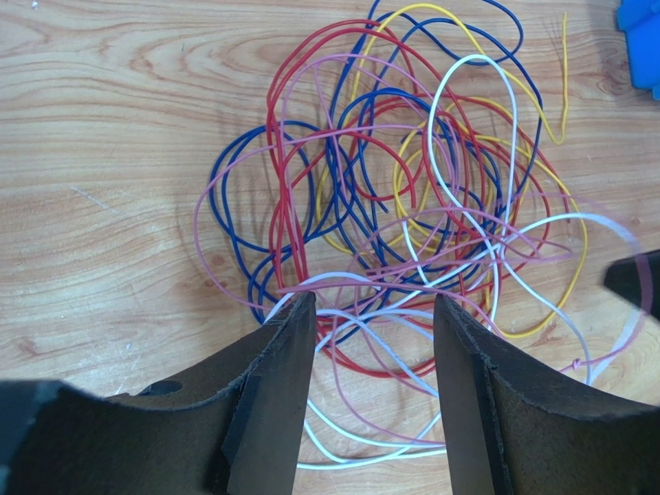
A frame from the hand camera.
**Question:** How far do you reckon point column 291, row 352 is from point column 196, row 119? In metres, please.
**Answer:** Around 0.146 metres.

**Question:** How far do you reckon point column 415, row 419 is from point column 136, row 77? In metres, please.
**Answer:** Around 0.212 metres.

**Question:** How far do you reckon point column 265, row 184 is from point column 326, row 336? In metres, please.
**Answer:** Around 0.079 metres.

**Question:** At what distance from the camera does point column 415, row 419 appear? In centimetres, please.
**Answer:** Around 23.0 centimetres.

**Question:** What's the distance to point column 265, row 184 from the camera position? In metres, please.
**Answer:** Around 0.219 metres.

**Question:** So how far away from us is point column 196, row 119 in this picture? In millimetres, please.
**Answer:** Around 212 millimetres.

